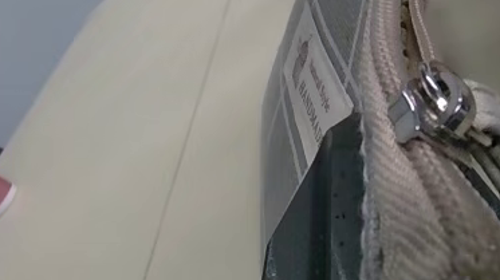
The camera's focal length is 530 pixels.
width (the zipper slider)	11 mm
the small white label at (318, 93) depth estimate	135 mm
